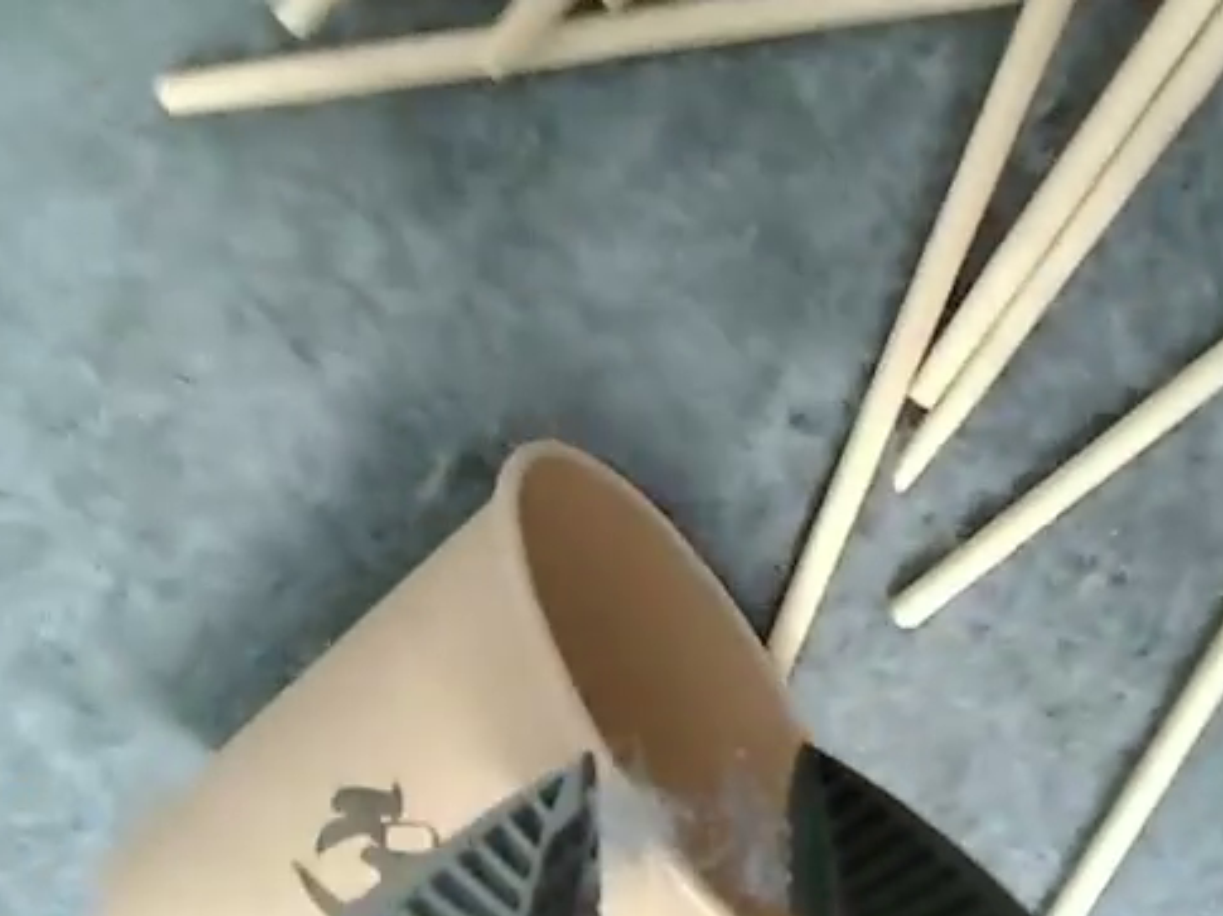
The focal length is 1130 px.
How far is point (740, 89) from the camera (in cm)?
15.8
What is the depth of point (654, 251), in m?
0.166
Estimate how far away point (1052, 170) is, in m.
0.156
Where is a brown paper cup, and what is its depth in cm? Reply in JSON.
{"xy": [477, 692], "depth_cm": 14.0}
